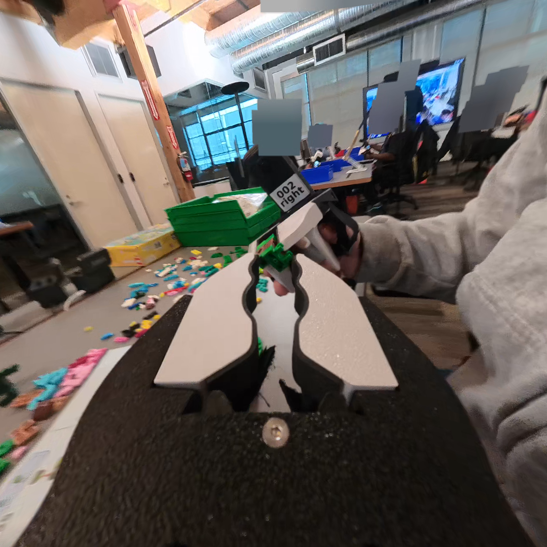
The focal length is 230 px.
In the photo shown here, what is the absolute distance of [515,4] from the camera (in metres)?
3.882

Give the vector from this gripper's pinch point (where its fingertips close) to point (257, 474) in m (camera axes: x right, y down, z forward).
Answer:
(-0.004, 0.048, -0.100)

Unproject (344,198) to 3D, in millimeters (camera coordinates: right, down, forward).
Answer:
(704, -752, 2290)

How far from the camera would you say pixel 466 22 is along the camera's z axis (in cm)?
416.5

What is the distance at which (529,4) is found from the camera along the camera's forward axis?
382.9 cm

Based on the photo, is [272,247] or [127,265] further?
[127,265]

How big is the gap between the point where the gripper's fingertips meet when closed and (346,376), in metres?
0.090

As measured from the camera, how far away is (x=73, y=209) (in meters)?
3.432

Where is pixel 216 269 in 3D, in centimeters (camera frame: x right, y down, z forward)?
(-12.7, -0.9, 50.9)

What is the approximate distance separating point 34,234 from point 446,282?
444.4 centimetres

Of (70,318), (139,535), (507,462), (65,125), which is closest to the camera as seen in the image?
(139,535)

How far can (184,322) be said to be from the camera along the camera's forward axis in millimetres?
82

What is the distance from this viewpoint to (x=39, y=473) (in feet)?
0.618

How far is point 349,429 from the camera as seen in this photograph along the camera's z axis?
0.050 metres

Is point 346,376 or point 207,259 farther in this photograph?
point 207,259

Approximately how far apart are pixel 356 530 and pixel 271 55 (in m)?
6.107

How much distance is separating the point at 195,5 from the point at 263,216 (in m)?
4.446

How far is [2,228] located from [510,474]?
1.977 metres

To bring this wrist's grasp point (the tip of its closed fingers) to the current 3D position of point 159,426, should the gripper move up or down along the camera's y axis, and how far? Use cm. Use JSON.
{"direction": "down", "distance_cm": 4.5}

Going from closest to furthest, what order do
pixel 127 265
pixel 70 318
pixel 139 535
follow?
pixel 139 535 < pixel 70 318 < pixel 127 265

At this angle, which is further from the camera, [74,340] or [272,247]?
[74,340]

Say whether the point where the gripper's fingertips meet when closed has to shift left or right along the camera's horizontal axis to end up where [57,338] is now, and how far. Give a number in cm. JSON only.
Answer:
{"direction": "left", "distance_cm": 36.1}

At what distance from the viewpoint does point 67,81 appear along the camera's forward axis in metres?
3.302

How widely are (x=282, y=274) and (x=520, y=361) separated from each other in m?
0.149

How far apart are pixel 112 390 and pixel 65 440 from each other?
0.803 ft

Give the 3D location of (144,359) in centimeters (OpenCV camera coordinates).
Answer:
(-3.9, 2.6, 6.9)

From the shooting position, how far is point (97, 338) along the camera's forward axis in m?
0.361
